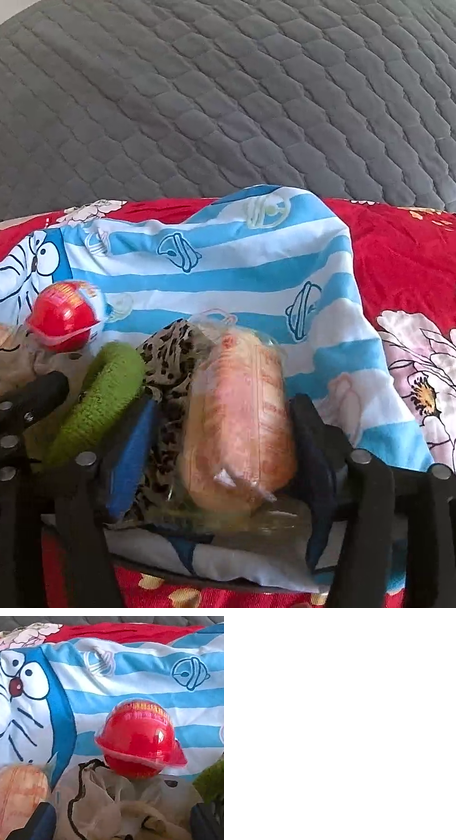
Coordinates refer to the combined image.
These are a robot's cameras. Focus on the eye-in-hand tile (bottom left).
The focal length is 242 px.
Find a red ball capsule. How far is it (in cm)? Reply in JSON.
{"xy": [138, 745], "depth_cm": 13.0}
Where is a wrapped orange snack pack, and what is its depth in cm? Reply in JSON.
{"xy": [11, 808], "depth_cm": 11.4}
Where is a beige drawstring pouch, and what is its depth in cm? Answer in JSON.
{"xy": [137, 827], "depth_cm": 10.9}
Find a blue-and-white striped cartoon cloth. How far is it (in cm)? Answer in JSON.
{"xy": [129, 670], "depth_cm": 20.9}
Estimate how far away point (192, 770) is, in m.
0.167
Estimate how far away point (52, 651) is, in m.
0.198
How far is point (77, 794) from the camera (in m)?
0.115
